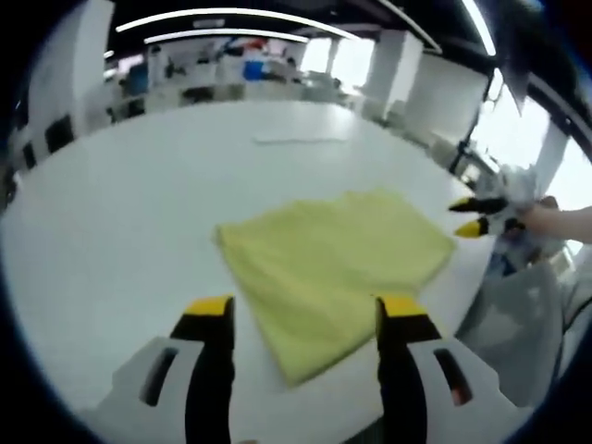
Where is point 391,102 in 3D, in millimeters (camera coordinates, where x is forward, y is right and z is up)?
(3525, 1948, 2530)

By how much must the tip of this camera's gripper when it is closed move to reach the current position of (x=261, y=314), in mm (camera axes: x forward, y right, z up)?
(60, -42, -52)

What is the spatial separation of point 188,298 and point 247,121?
0.611m

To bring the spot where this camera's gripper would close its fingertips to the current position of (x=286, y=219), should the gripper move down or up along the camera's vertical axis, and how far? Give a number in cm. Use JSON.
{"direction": "up", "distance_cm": 4.5}

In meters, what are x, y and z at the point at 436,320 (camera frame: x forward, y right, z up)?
(0.201, 0.186, -0.146)

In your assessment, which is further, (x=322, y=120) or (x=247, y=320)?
(x=322, y=120)

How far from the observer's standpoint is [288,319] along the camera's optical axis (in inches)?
7.29

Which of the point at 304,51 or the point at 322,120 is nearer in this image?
the point at 322,120

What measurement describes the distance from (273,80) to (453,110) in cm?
423.4

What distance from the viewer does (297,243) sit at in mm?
261

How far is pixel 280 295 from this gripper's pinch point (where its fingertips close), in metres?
0.090

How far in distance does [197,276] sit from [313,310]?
0.139 metres

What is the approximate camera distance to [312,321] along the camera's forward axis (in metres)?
0.188

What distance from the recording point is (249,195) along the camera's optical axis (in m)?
0.324

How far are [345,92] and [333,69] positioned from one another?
4.298 m

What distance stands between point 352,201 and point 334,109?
903 millimetres

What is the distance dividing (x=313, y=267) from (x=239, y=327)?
115mm

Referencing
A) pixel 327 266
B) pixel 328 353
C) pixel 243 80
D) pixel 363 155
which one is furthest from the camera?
pixel 243 80

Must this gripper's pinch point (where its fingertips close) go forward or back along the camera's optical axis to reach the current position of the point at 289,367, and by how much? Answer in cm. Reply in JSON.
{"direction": "forward", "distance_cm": 2.3}

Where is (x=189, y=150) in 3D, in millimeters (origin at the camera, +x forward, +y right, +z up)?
(410, -285, 164)

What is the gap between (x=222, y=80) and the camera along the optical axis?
178.6 centimetres

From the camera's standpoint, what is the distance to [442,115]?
3467 millimetres

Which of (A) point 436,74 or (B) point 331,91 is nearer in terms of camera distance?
(B) point 331,91

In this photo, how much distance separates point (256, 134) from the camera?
1.741 feet

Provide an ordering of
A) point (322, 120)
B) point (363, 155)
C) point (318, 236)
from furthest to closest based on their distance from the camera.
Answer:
1. point (322, 120)
2. point (363, 155)
3. point (318, 236)

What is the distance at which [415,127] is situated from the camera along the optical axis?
4207mm

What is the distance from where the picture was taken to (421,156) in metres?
0.722
